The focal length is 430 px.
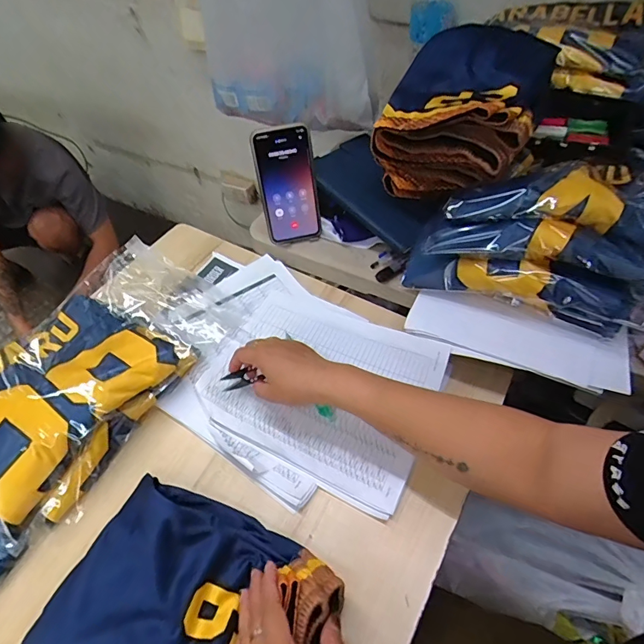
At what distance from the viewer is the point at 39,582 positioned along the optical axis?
1.396 feet

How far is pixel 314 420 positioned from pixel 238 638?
226mm

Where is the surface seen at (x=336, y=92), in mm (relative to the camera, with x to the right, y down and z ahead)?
(23, -358, 666)

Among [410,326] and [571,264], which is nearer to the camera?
[571,264]

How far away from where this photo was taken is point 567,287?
0.484 m

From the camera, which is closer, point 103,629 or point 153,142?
point 103,629

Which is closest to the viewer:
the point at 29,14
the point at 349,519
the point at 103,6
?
the point at 349,519

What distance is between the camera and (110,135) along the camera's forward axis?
182.3 centimetres

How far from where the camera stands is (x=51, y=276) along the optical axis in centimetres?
177.3

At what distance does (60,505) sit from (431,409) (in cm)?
40.0

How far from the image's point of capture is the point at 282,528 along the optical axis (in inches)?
17.95

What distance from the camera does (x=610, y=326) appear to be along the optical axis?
48.9cm

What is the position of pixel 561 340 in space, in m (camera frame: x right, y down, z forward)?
(0.288, 0.023, 0.514)

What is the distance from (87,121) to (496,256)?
1.960 m

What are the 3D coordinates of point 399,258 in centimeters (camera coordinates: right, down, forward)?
(11.2, -9.1, 61.3)

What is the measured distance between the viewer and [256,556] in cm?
40.9

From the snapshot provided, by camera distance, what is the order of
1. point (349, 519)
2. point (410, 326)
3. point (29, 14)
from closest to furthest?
point (349, 519), point (410, 326), point (29, 14)

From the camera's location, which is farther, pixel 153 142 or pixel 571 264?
pixel 153 142

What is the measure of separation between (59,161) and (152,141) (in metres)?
0.418

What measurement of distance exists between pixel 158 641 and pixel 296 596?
0.122 metres

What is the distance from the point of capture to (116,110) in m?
1.681

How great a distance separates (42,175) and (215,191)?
0.575 meters

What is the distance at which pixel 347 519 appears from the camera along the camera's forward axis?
0.460 metres
